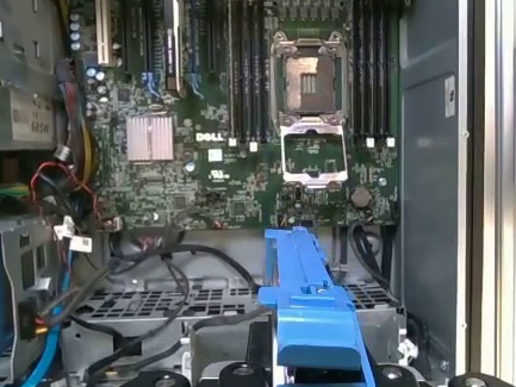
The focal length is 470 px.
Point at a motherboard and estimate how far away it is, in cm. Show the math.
Location: (235, 54)
Endpoints: (82, 76), (397, 69)
Size in pixels = sqrt((397 - 82)^2 + (76 - 69)^2) = 315 px
Actual size: about 30.9 cm
Distance from the camera = focal length * actual size / size in pixels = 470 * 30.9 / 315 = 46.1 cm
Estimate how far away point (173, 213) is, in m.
0.467
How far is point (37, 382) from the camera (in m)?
0.329
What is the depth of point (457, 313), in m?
0.339
